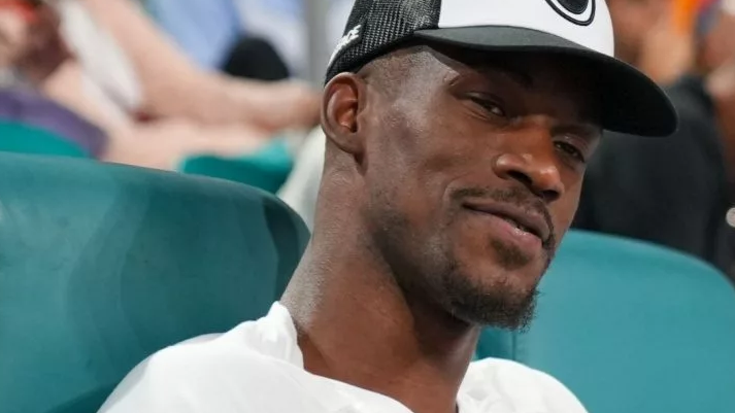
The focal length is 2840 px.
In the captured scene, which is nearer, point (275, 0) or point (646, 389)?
point (646, 389)

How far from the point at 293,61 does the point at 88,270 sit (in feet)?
11.3

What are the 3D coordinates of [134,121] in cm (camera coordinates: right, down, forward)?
(-38, -14, 467)

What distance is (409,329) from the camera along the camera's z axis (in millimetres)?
2172

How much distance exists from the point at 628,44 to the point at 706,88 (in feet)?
0.65

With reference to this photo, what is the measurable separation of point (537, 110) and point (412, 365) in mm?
222

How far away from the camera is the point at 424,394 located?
2.19m

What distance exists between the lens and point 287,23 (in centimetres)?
556

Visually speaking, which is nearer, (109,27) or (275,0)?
(109,27)

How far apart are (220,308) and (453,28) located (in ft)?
1.14

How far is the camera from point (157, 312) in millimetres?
2191

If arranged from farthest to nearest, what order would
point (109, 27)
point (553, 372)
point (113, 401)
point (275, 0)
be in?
point (275, 0) > point (109, 27) > point (553, 372) > point (113, 401)

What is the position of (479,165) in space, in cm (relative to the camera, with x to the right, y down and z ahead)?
(8, -3, 208)

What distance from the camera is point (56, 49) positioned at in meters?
4.35

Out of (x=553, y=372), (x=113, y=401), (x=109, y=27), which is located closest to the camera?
(x=113, y=401)

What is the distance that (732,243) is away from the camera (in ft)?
15.5

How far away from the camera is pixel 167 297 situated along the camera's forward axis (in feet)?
7.25

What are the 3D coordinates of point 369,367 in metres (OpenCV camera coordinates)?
(0.00, 0.12, 2.15)

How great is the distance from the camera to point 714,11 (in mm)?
6941

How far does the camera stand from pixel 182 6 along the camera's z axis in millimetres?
5041

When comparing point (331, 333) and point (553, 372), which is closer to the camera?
point (331, 333)

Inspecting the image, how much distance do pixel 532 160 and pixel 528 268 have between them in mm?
81

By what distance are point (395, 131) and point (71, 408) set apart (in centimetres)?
32
